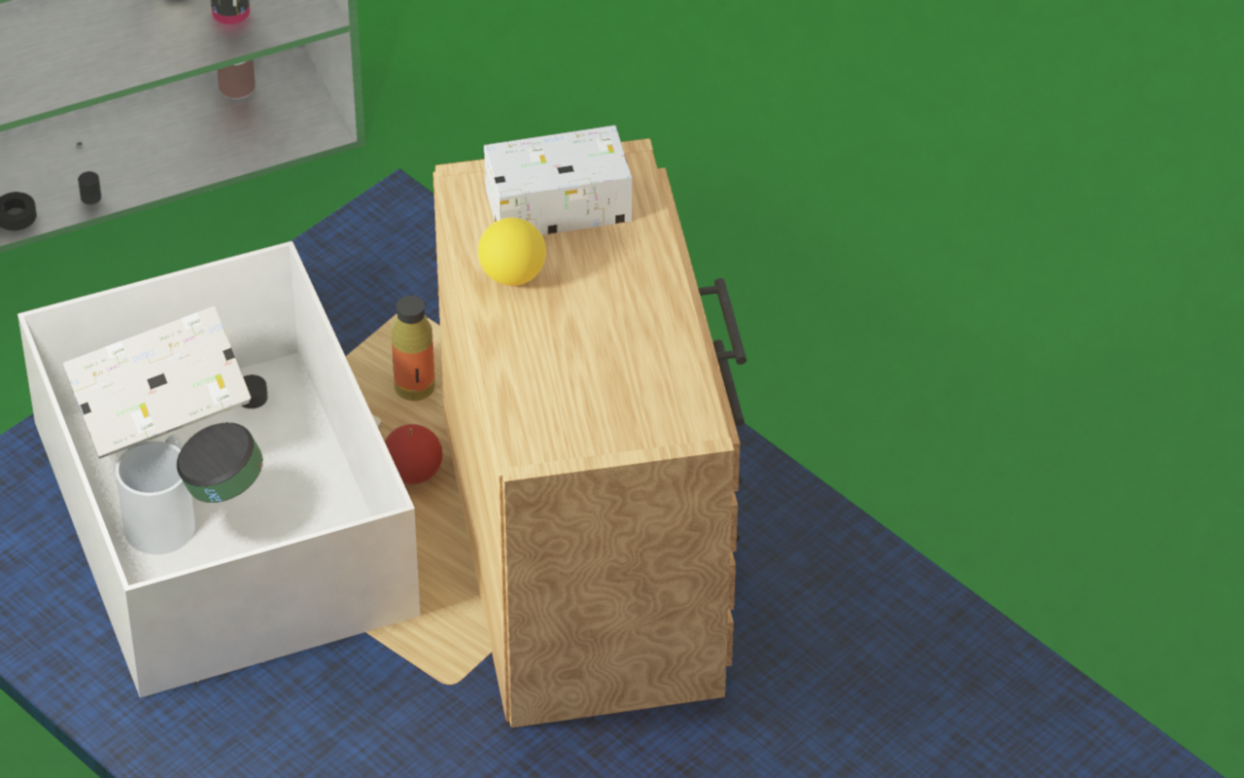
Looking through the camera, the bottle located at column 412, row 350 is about 14 ft away.
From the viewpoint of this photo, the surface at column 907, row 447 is 18 ft away.
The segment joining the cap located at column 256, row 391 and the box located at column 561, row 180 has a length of 2 ft.
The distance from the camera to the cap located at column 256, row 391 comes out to 14 ft.
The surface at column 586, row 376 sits 13 ft from the camera.
